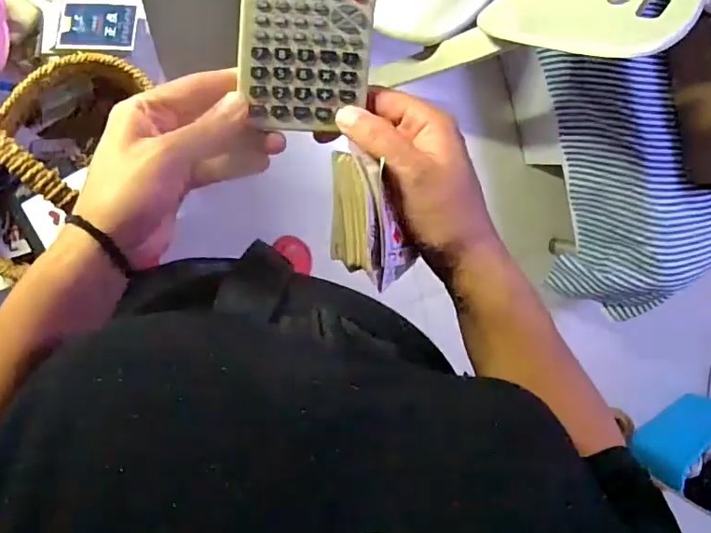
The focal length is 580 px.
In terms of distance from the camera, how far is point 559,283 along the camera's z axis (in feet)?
4.859

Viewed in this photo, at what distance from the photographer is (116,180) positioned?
267 millimetres

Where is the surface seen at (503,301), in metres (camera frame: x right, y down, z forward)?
(0.082, 0.018, 0.310)

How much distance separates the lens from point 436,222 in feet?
0.985

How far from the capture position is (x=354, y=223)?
287mm

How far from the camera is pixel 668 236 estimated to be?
50.67 inches

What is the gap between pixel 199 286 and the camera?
0.300 metres

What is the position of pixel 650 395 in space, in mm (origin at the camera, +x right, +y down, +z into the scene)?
(1188, 457, 2033)

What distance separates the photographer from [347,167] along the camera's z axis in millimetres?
290

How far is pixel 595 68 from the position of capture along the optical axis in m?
1.235

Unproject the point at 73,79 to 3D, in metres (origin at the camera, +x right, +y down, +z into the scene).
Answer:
(-0.298, -0.220, 0.554)

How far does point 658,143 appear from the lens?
1.223m
